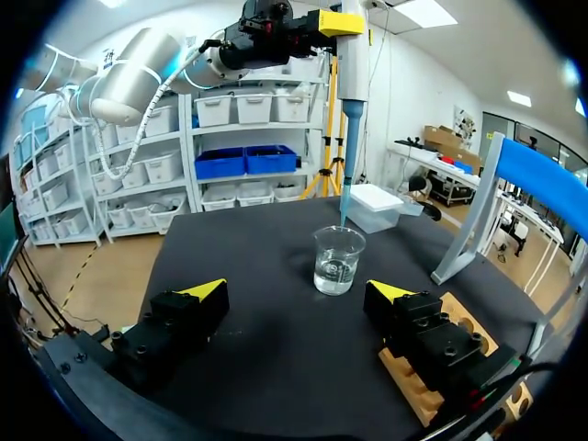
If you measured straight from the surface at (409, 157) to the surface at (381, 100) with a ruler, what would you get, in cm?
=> Just about 95.3 cm.
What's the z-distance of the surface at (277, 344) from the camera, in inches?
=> Around 7.4 in.
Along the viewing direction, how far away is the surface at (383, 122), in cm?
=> Roughly 229.5 cm from the viewpoint.
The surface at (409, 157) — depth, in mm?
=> 1872 mm, roughly.
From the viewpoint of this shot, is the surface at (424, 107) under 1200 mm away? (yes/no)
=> no
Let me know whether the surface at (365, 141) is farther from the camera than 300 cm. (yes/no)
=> no
